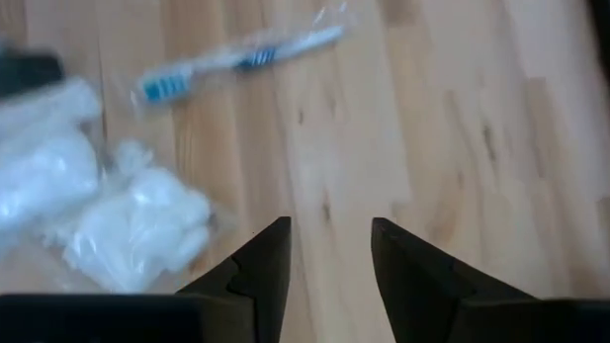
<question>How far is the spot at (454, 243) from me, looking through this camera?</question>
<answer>The distance between the camera and the spot at (454, 243) comes out to 259 millimeters.</answer>
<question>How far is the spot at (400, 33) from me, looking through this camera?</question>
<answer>The distance between the camera and the spot at (400, 33) comes out to 277 millimeters.</answer>
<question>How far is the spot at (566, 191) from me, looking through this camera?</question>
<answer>The distance between the camera and the spot at (566, 191) comes out to 289 millimeters.</answer>
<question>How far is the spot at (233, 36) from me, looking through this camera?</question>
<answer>The distance between the camera and the spot at (233, 36) comes out to 246 millimeters.</answer>
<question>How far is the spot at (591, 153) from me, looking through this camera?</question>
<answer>The distance between the camera and the spot at (591, 153) comes out to 300 millimeters.</answer>
